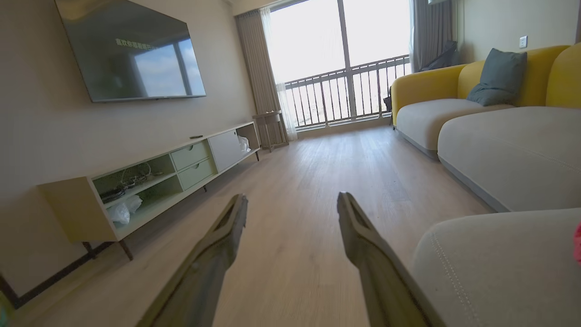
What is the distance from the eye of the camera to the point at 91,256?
127.4 cm

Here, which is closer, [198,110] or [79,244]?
[79,244]

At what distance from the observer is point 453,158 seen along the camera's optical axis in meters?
1.191

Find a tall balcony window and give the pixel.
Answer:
(345, 45)

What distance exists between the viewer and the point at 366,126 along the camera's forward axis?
3261 mm

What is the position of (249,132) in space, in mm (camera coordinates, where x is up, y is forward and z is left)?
(340, 2546, 457)

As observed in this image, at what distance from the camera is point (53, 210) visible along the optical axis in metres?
1.127

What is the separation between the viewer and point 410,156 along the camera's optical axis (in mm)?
1748

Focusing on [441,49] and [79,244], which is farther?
[441,49]

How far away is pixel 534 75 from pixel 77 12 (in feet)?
8.510

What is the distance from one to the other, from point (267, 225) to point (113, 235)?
29.94 inches

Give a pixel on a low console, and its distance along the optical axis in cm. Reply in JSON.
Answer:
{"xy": [190, 163], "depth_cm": 160.5}

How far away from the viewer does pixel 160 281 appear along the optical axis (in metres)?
0.963

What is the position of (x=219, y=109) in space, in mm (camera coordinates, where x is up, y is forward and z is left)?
(605, 2548, 805)

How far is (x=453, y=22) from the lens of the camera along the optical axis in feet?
8.255

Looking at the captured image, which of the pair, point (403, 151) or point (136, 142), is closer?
point (136, 142)

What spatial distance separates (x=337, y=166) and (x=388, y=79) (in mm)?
1991

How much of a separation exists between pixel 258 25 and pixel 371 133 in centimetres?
217.3

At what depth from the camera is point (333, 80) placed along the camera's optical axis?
10.974 feet
